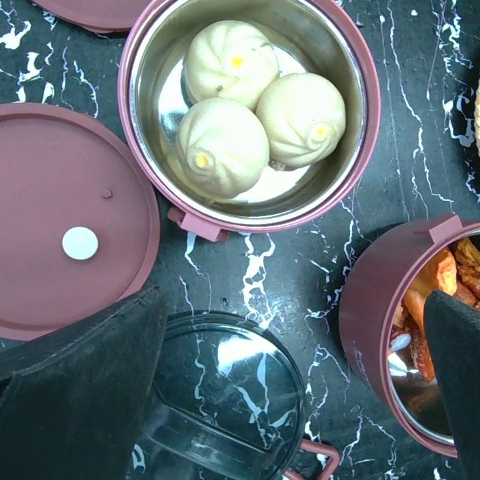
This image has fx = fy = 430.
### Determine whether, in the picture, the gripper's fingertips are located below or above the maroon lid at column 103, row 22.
below

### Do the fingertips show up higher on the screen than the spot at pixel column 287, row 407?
yes

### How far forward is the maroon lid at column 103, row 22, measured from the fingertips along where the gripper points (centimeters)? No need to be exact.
19

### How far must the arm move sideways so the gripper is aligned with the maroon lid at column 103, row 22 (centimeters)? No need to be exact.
left: 12

